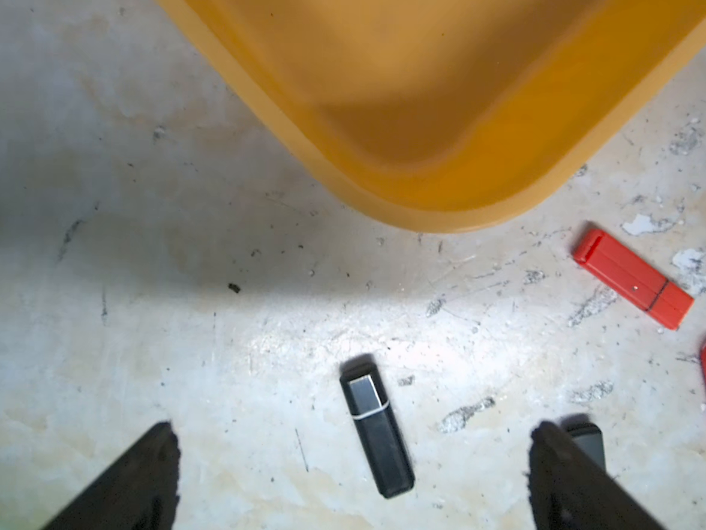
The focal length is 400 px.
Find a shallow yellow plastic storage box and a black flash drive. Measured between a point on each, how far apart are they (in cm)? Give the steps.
Shallow yellow plastic storage box: at (445, 12), depth ≈ 16.7 cm
Black flash drive: at (369, 410), depth ≈ 17.8 cm
Difference in the image plane ≈ 16.2 cm
Depth difference = 17.8 - 16.7 = 1.1 cm
Distance = sqrt(difference in the image plane^2 + depth difference^2) = sqrt(16.2^2 + 1.1^2) = 16.2 cm
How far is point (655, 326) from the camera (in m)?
0.188
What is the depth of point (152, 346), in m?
0.175
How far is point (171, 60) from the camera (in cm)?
16.5
